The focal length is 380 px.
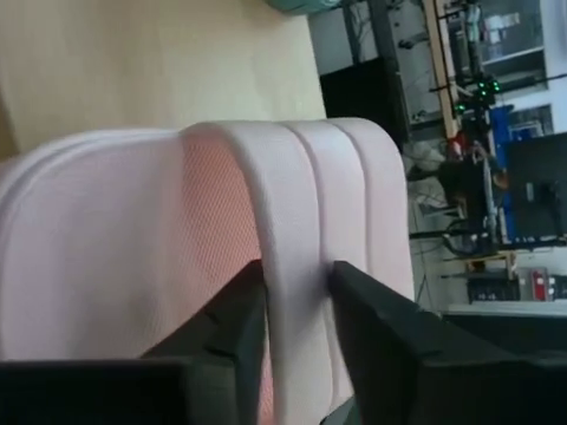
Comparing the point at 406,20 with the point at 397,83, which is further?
the point at 406,20

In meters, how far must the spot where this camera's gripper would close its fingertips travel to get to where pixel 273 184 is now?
0.029

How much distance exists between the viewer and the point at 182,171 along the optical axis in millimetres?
131

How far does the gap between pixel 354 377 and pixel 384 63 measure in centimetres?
237.3

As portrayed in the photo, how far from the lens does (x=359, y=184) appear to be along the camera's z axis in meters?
0.125

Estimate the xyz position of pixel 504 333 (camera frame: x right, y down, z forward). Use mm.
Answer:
(2471, 1352, 4354)

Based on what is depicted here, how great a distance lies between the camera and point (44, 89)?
0.106 meters

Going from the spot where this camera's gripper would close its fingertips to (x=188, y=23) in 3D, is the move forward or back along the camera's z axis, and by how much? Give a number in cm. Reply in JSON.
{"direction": "forward", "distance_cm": 3.9}

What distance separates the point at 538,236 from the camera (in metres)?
2.593

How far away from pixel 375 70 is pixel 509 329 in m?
3.600

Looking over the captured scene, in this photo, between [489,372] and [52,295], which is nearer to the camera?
[489,372]

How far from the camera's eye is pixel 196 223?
0.134 meters

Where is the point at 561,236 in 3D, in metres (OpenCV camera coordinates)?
(1.798, 0.156, 2.526)

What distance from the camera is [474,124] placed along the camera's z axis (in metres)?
2.777

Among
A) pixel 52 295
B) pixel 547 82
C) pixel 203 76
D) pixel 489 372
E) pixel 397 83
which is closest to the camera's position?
pixel 489 372

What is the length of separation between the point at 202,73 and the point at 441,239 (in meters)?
3.041

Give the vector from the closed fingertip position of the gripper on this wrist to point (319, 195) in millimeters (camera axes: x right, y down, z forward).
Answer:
(3, -23, 2)

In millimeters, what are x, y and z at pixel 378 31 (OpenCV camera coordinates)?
(620, -1185, 2517)

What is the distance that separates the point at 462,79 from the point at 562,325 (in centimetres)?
314.6

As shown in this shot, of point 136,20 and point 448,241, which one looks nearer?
point 136,20

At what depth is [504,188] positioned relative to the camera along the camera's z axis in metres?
2.642

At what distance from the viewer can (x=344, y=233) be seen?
0.390ft

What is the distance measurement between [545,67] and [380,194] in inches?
169.93

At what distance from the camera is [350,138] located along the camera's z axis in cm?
12.6

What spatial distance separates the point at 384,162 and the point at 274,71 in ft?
0.326

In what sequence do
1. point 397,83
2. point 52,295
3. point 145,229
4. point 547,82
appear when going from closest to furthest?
point 52,295 < point 145,229 < point 397,83 < point 547,82

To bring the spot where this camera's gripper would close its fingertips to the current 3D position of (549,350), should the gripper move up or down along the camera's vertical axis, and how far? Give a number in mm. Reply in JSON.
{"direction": "down", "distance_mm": 1437}
